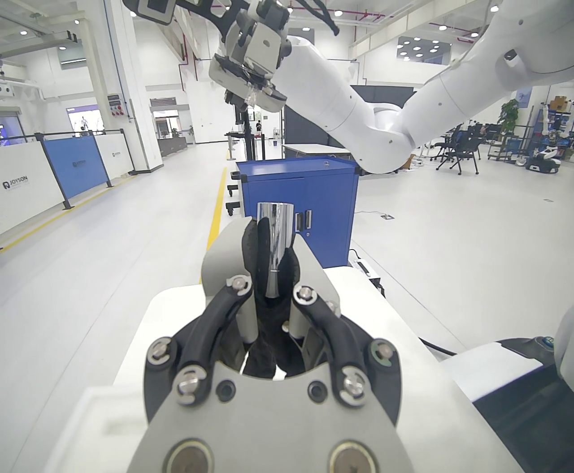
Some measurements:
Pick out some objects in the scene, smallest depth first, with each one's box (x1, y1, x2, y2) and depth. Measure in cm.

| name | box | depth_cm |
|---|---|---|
| white plastic tray | [44, 386, 148, 473] | 27.2 |
| blue metal cabinet | [237, 156, 360, 268] | 112.6 |
| white power strip | [351, 258, 385, 297] | 159.8 |
| blue barrier panel | [44, 136, 108, 199] | 349.1 |
| black partition screen | [284, 85, 414, 147] | 395.3 |
| black office chair | [436, 131, 483, 175] | 433.1 |
| white barrier panel | [95, 133, 134, 180] | 442.3 |
| black office chair | [430, 124, 461, 163] | 448.2 |

